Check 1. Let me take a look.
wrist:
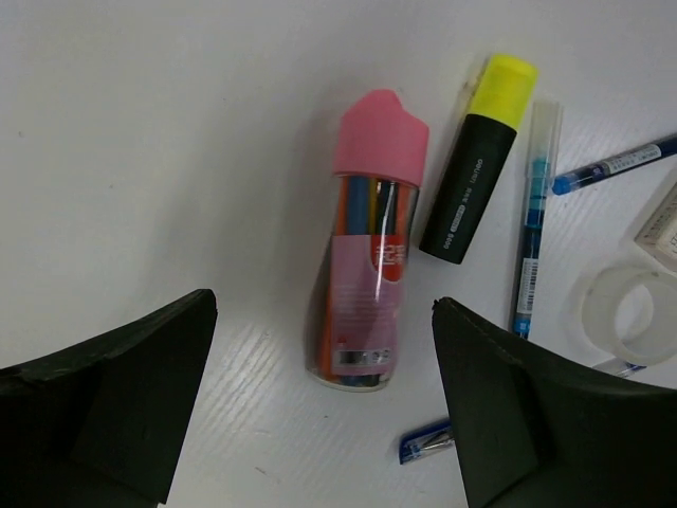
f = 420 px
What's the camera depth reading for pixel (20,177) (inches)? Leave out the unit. 7.9
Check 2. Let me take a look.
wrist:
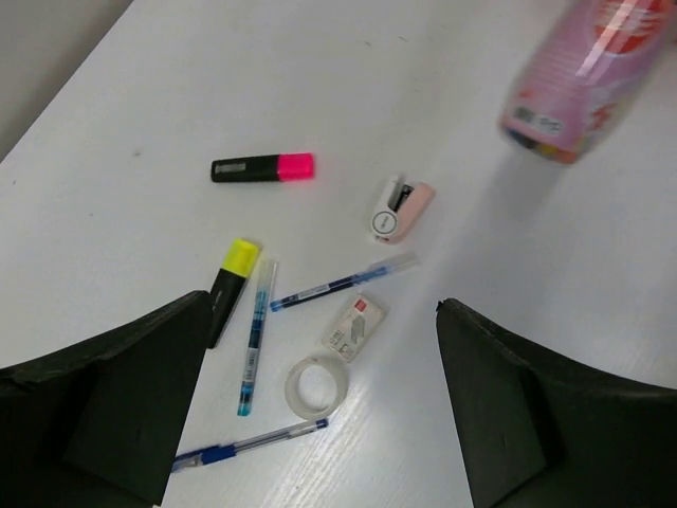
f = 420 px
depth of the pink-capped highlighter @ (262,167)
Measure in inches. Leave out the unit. 16.1
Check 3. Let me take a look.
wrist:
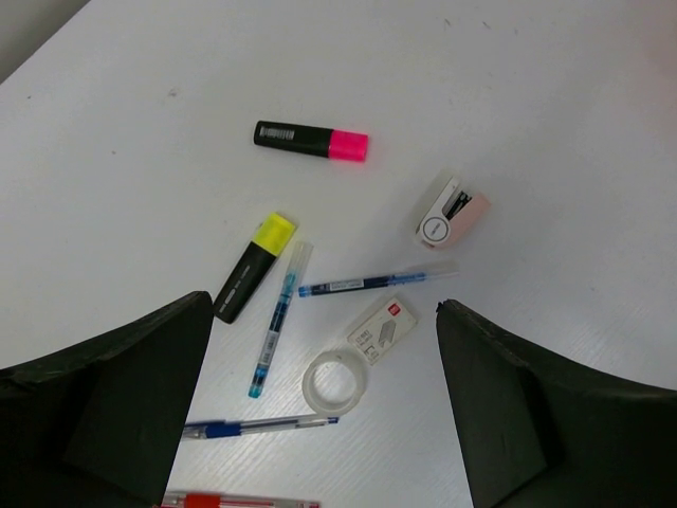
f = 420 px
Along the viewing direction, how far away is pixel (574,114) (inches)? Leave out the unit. 15.0
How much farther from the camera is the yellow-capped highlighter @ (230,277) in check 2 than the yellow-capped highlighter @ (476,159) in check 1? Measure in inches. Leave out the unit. 7.1
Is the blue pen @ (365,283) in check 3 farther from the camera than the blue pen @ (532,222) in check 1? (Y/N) Y
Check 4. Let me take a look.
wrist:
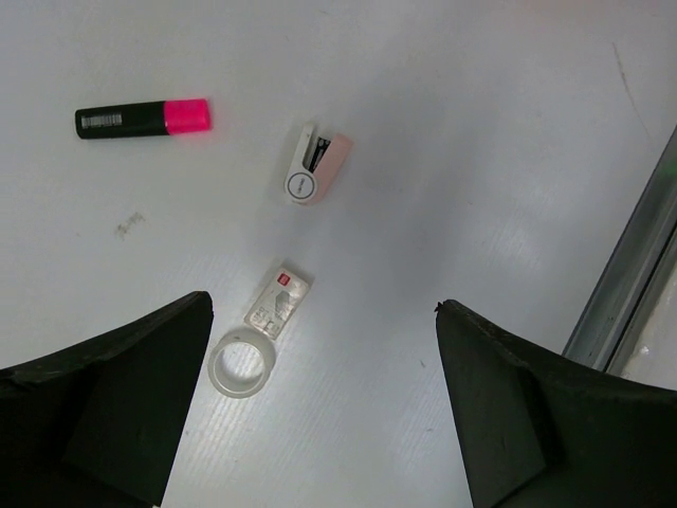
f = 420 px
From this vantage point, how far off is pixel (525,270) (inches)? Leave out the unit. 14.4
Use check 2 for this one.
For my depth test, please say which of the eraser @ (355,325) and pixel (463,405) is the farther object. eraser @ (355,325)
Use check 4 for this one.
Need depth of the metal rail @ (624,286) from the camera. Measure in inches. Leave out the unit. 14.7
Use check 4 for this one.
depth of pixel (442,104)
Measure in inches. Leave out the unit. 14.1
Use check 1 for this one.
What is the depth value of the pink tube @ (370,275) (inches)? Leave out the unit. 7.0
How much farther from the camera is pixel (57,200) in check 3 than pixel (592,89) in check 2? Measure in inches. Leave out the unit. 9.1
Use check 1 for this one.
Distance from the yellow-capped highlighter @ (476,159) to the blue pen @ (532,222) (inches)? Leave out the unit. 1.9
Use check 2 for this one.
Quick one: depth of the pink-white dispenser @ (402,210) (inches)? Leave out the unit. 14.6
